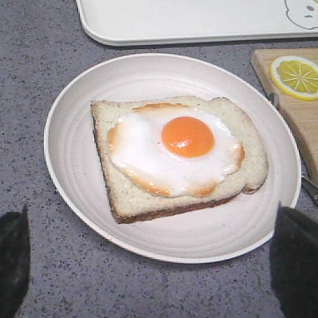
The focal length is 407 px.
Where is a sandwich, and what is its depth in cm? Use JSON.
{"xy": [177, 155], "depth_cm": 30.6}
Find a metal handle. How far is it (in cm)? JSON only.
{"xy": [315, 193], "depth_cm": 32.7}
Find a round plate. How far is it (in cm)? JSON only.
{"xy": [77, 109], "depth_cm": 33.8}
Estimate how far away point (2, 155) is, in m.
0.31
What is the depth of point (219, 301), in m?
0.27
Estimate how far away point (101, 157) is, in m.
0.31
